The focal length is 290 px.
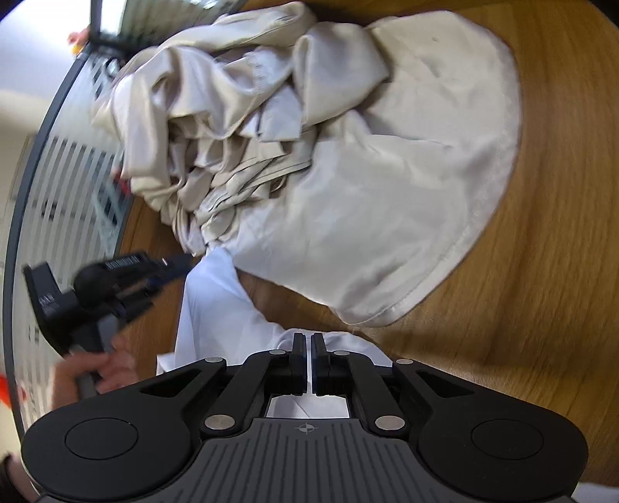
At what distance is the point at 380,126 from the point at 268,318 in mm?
192

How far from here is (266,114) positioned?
0.238m

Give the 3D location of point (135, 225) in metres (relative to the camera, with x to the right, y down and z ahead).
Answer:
(-0.298, -0.072, 0.430)

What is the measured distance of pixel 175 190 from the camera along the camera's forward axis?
33.6 cm

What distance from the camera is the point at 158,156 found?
0.282 metres

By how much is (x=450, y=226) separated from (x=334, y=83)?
6.21 inches

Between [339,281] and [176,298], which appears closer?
[339,281]

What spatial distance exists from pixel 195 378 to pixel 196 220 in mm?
344

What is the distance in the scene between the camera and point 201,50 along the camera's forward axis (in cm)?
23.2

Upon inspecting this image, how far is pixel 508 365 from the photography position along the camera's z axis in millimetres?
111

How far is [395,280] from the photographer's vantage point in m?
0.171

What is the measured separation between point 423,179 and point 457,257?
0.180 ft

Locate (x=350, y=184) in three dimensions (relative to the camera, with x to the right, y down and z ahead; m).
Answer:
(0.031, -0.064, 0.216)

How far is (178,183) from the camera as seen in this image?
12.91 inches

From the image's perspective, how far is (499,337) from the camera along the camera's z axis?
11.8 cm

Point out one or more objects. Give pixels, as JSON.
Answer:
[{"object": "white garment", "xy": [209, 309]}]

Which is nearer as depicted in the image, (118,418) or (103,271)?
(118,418)

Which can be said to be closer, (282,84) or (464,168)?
(464,168)
